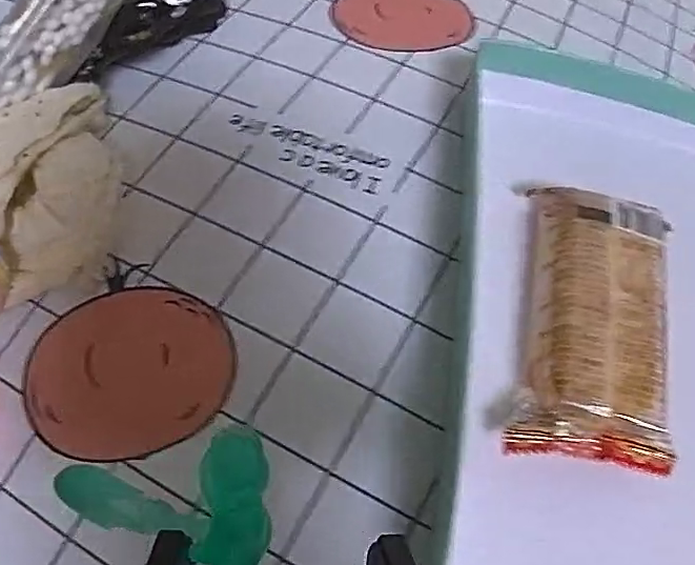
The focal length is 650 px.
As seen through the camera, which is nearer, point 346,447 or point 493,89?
point 346,447

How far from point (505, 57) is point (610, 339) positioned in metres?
0.127

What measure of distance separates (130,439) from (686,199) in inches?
9.28

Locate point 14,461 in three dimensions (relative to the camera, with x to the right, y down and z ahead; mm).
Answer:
(-104, 54, 178)

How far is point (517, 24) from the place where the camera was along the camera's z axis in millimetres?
306

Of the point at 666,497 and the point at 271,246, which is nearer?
the point at 666,497

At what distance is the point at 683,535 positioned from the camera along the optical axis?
0.578ft

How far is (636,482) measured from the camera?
7.27 inches

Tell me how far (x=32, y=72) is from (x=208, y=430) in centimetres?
14.1

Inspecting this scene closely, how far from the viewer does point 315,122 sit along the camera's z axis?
0.257 meters

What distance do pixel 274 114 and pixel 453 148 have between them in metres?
0.073

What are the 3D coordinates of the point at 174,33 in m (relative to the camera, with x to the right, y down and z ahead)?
(-0.073, -0.113, 0.266)

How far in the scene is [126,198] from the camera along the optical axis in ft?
0.765

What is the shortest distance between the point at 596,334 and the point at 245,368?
109mm

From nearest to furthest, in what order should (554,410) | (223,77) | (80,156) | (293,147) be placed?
1. (554,410)
2. (80,156)
3. (293,147)
4. (223,77)

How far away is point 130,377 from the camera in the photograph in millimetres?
195

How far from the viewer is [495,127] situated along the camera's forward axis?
25.6 cm

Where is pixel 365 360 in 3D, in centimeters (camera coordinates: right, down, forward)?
(0.6, 2.4, 20.4)

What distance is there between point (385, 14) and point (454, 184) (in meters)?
0.113

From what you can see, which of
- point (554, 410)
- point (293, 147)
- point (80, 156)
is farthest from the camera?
point (293, 147)

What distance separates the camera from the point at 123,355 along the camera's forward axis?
199 millimetres

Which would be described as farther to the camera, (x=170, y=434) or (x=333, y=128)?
(x=333, y=128)

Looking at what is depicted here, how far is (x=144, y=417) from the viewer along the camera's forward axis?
189 mm
